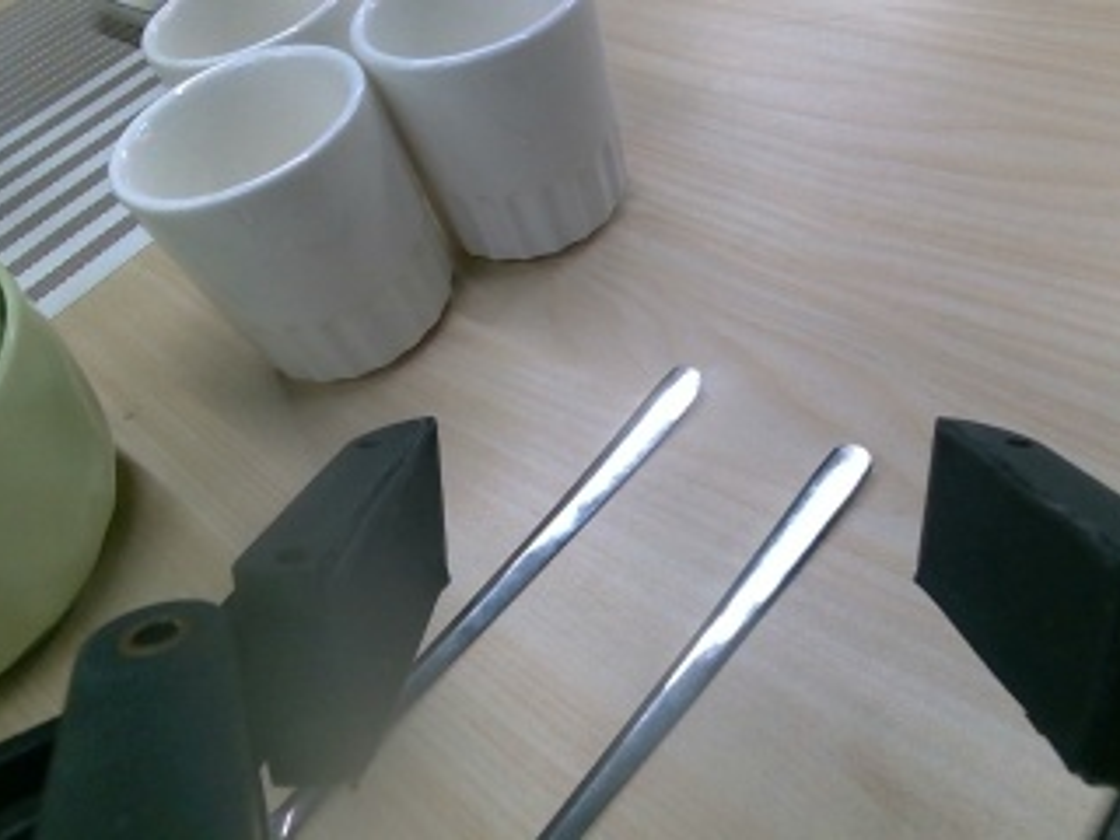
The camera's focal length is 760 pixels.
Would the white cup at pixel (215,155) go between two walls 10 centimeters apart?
Yes
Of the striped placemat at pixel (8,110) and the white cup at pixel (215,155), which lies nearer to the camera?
The white cup
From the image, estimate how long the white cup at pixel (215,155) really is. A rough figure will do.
Roughly 9 centimeters
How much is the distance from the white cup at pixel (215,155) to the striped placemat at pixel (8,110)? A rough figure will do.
Roughly 26 centimeters
